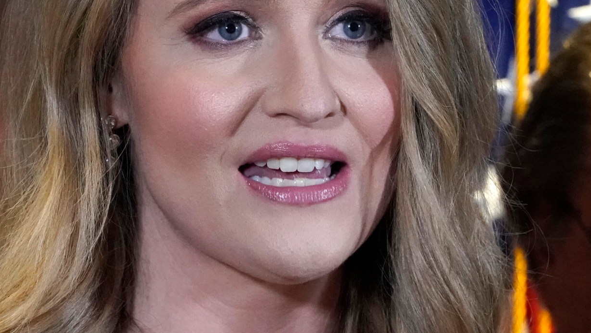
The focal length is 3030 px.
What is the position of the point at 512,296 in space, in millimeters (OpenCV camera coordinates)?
(279, 168, 3915)

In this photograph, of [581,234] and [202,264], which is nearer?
[202,264]

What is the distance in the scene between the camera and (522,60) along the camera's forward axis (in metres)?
4.33

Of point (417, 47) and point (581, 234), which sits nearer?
point (417, 47)

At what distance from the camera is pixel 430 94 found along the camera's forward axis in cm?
322

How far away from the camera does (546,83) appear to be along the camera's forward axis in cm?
424

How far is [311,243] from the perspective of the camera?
10.1ft

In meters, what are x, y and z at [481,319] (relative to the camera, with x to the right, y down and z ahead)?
(0.22, 0.18, 3.52)

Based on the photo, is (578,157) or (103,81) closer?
(103,81)

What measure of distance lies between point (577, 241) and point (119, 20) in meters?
1.11

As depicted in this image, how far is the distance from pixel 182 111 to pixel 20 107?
0.34 meters

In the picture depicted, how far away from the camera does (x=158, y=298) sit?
333 centimetres

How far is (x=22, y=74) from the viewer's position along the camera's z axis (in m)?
3.37

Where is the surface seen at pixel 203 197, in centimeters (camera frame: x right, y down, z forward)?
(-9, 3, 311)

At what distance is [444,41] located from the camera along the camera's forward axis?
3275 mm

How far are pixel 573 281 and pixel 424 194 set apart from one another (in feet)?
2.82

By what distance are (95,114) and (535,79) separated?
1170 millimetres

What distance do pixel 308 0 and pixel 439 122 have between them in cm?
25

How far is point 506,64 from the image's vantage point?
4343 mm

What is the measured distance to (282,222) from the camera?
121 inches

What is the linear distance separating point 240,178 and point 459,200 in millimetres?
459
